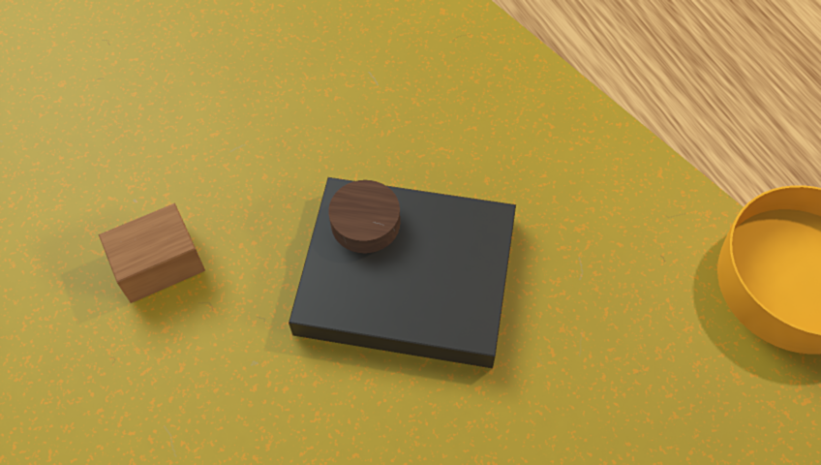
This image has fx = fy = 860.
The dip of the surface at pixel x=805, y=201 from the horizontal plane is 86 degrees.
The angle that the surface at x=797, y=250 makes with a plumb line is 90 degrees.
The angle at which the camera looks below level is 60 degrees.
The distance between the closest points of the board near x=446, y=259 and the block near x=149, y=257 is 5 cm.
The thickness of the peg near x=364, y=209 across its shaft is 3 cm.
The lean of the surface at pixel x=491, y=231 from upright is 90 degrees.
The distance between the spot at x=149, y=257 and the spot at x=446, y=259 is 14 cm.
